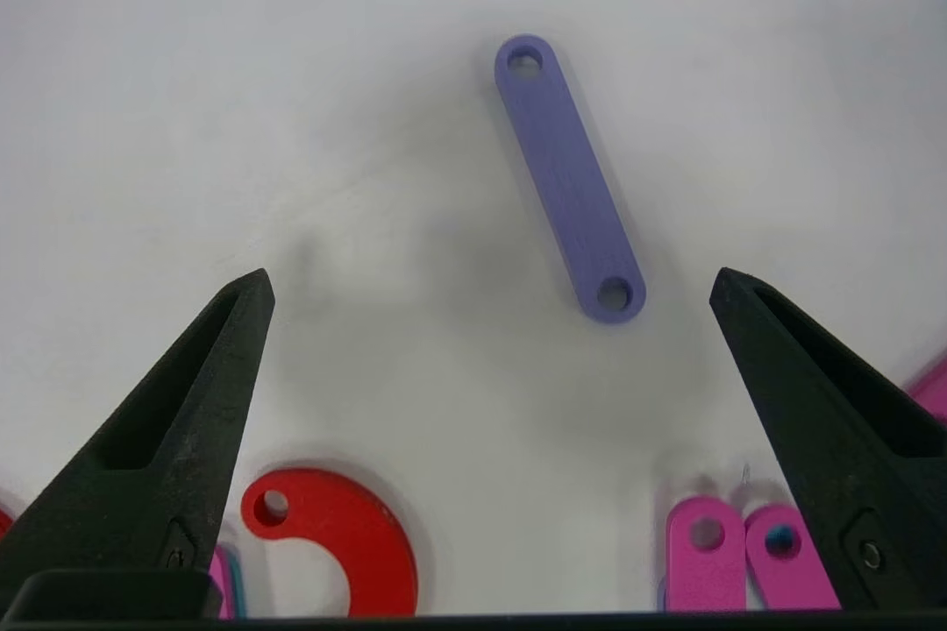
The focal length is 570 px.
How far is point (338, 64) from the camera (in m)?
0.173
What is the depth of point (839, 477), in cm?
8.1
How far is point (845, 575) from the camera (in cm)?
8.1
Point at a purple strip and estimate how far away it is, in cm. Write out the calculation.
Pixel: (568, 177)
Opposite edges: (514, 36), (623, 322)
Apparent size = sqrt((623 - 514)^2 + (322 - 36)^2) = 306 px
Real size: about 8.8 cm
Depth = focal length * real size / apparent size = 570 * 8.8 / 306 = 16.4 cm
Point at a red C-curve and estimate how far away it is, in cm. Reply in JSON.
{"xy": [337, 549], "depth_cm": 15.8}
